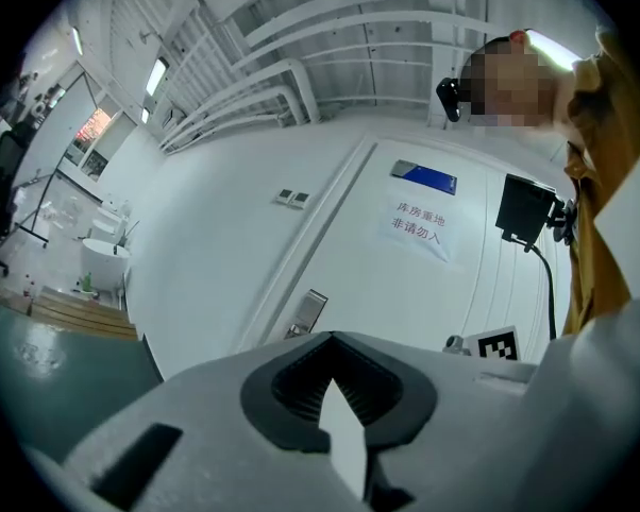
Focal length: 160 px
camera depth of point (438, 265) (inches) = 18.3
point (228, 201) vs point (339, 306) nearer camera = point (339, 306)
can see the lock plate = yes
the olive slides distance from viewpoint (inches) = not in the image
